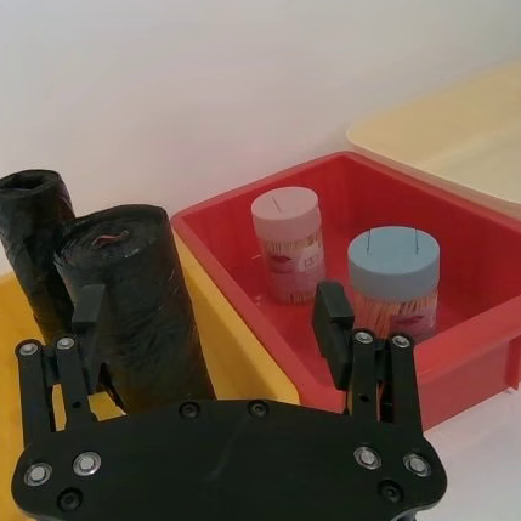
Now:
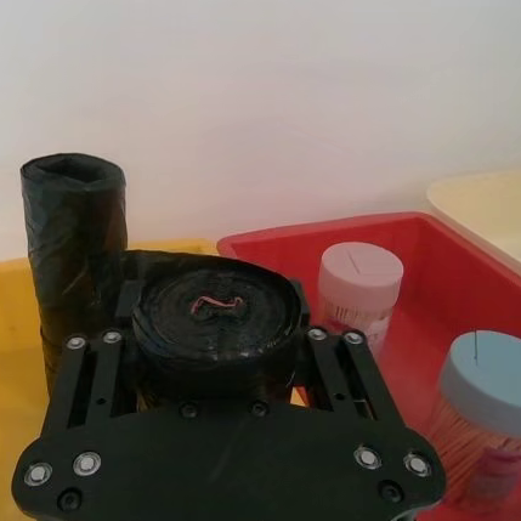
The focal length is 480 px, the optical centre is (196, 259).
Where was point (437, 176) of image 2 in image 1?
[359, 116]
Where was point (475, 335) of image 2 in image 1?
[369, 232]
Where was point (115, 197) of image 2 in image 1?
[57, 194]
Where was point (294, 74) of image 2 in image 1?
[200, 62]
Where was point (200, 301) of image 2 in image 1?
[96, 236]
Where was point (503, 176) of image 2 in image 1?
[414, 101]
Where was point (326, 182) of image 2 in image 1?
[258, 146]
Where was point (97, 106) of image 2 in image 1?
[43, 131]
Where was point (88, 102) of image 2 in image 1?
[35, 130]
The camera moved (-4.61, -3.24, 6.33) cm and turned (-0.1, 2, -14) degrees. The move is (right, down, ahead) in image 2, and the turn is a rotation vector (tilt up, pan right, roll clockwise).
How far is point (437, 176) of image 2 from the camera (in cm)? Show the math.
Match in image 1: (359, 116)
Lens distortion: small
Corrected for the turn = (359, 116) rotated by (0.1, -2, 14) degrees = (370, 158)
Parallax in x = 370 − 437 = -67 px
Pixels from centre = 370 − 196 = 174 px
Depth = (focal length × move right − pixels from centre × move ahead) / parallax = (480 × (-4.61) − 174 × 6.33) / (-67) = (-2212.8 − 1101.42) / (-67) = -3314.22 / (-67) = 49.5 cm
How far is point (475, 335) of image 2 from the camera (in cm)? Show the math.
Match in image 1: (369, 232)
Lens distortion: small
Corrected for the turn = (369, 232) rotated by (0.1, -2, 14) degrees = (352, 272)
Parallax in x = 352 − 475 = -123 px
Pixels from centre = 352 − 196 = 156 px
Depth = (focal length × move right − pixels from centre × move ahead) / parallax = (480 × (-4.61) − 156 × 6.33) / (-123) = (-2212.8 − 987.48) / (-123) = -3200.28 / (-123) = 26.0 cm
